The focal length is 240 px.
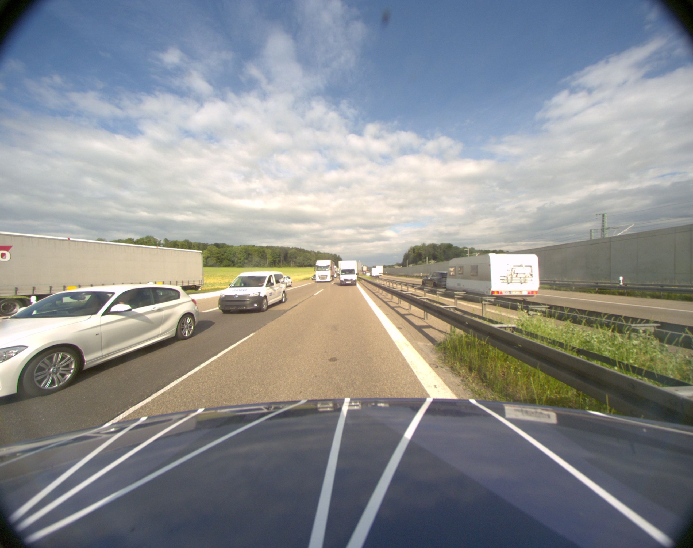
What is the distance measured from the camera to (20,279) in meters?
12.2

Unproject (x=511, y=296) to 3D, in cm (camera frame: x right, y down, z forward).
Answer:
(650, 80, 965)

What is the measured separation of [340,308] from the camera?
11.3 metres

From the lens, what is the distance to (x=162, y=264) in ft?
62.9

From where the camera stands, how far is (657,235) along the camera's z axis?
773 inches

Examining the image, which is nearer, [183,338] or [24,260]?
[183,338]

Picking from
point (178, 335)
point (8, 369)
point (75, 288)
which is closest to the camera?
point (8, 369)

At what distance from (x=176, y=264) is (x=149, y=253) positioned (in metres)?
2.30

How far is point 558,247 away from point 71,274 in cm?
4387

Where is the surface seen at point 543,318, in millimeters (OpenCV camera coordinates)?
(4259, 911, 5286)

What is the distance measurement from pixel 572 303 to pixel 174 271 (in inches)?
986

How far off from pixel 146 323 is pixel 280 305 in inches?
329

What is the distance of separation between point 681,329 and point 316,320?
35.5 feet

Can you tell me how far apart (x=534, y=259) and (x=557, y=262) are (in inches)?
26.1

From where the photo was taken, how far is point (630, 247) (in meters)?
21.5

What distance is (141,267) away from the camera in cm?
1773

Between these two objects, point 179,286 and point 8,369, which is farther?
point 179,286

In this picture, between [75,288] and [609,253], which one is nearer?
[75,288]

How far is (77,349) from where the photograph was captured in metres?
3.62

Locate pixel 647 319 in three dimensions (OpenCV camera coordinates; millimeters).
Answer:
(10344, 1488, 8415)

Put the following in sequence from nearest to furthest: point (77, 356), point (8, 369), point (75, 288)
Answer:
point (8, 369) → point (77, 356) → point (75, 288)

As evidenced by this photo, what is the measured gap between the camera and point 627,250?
855 inches

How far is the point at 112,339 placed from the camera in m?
4.16
